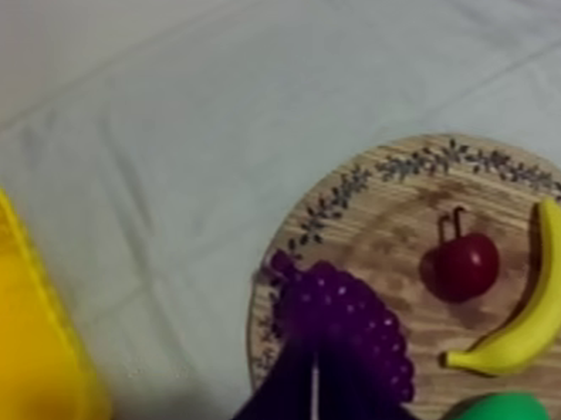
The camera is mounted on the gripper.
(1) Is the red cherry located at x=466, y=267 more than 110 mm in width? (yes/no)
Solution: no
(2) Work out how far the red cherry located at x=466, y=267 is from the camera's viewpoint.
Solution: 384 mm
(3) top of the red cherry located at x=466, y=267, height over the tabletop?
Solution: 49 mm
